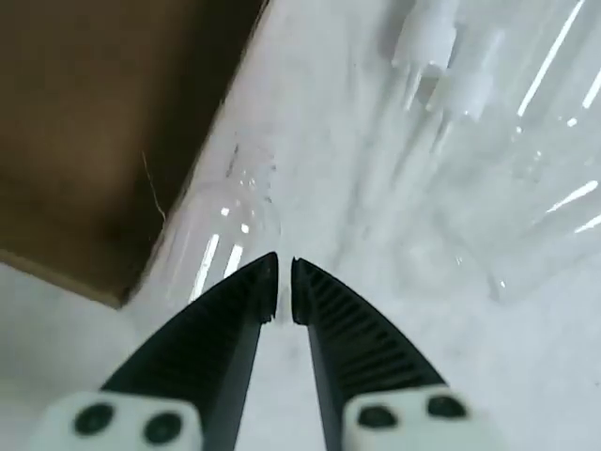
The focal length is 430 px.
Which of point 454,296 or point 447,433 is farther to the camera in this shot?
point 454,296

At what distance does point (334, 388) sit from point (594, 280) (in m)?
0.199

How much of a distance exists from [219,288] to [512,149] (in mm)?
157

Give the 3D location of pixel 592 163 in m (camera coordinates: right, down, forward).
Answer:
(0.143, -0.028, 0.206)

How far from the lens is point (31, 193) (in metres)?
0.187

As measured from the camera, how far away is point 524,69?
0.194 meters

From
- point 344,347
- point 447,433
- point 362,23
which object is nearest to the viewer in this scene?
point 447,433

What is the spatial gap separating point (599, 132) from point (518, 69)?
0.169 feet

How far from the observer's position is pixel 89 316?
0.203m

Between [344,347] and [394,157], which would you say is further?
[394,157]

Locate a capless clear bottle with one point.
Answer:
(221,240)

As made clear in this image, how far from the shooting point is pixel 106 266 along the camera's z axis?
0.186m

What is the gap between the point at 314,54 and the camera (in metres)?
0.186

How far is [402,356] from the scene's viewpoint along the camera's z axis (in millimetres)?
94

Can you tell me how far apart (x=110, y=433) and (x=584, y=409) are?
264mm

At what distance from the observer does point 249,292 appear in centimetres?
12.0

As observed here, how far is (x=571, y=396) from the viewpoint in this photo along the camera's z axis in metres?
0.234

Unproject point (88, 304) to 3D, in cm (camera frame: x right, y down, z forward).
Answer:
(-9.7, 3.9, 20.2)
